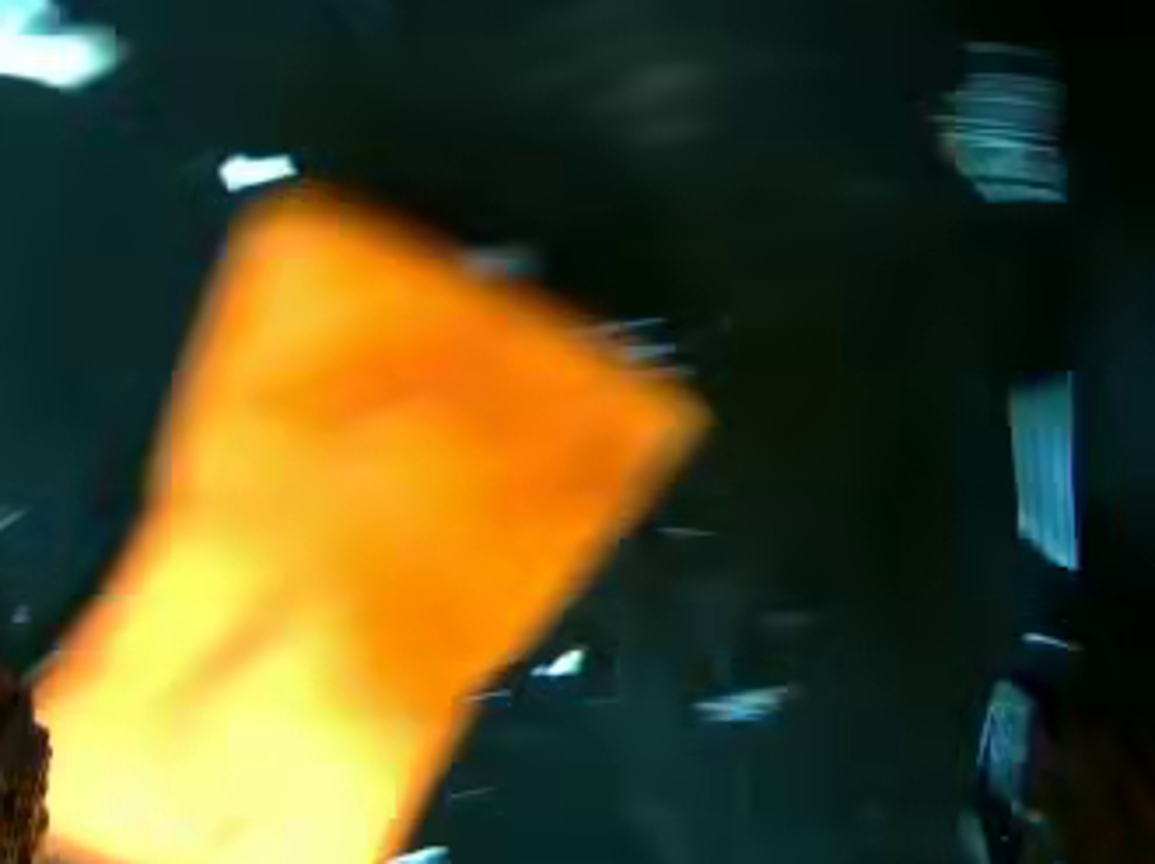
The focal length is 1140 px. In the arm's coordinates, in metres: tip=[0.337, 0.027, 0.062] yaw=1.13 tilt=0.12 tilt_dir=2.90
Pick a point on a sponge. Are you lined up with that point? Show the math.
Sponge: at (351, 557)
Where the gripper would land: (515, 440)
Gap right in the picture ≈ -0.022 m
Gap up in the picture ≈ -0.017 m
Picture right, in the arm's axes = (cos(yaw), sin(yaw)) = (cos(1.13), sin(1.13)) = (0.427, 0.904)
Picture up, in the arm's axes = (-sin(yaw), cos(yaw)) = (-0.904, 0.427)
Move = gap right × picture right + gap up × picture up = -0.022 × (0.427, 0.904) + (-0.017) × (-0.904, 0.427) = (0.006, -0.027) m
Goal = tip + move = (0.337, 0.027) + (0.006, -0.027) = (0.343, 0.000) m
Distance to move = √(0.006² + (-0.027)²) = 0.028 m
Lined up (within 0.02 m)? 0.028 ≥ 0.02, so no
